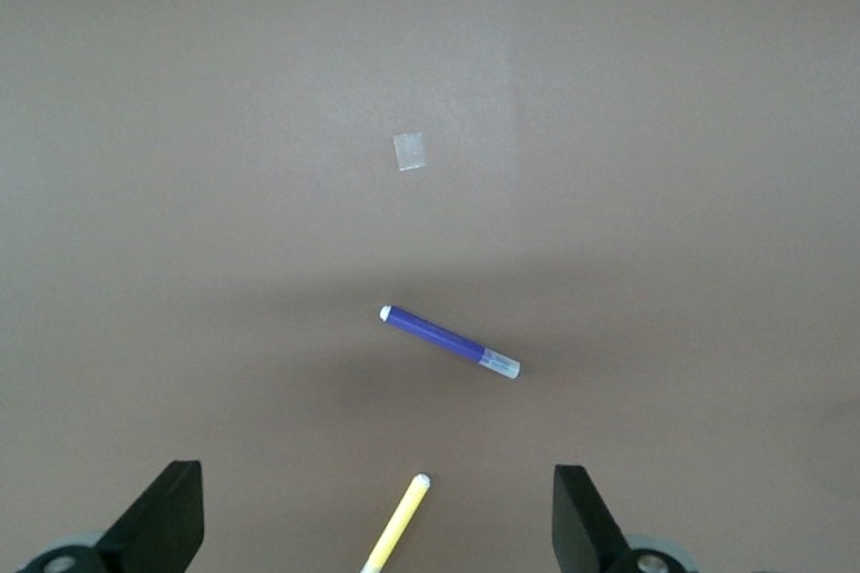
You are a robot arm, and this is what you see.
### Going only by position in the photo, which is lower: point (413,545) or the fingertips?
In the photo, point (413,545) appears lower than the fingertips.

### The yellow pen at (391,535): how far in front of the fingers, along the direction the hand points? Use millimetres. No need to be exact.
Approx. 361mm.

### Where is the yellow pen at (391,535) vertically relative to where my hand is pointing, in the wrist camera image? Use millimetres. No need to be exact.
Nudge it 230mm down.

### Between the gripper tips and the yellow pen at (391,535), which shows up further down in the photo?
In the photo, the yellow pen at (391,535) appears further down.

